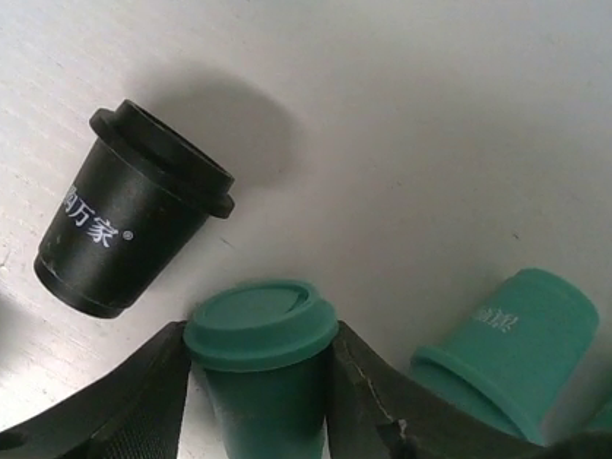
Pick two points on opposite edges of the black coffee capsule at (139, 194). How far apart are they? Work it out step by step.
Physical size ≈ 4.4 cm
Edge pixels: (64, 300), (182, 136)
Size in pixels = √((182 - 64)² + (300 - 136)²) = 202 px
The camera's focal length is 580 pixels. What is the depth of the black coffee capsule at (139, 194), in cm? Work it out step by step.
Distance = focal length · physical size / size in pixels = 580 · 4.4 / 202 = 12.6 cm
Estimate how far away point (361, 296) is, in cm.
15.7
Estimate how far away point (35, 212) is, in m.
0.14
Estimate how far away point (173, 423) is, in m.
0.12
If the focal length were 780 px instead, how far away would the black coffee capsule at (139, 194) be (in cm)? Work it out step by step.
Distance = focal length · physical size / size in pixels = 780 · 4.4 / 202 = 17.0 cm
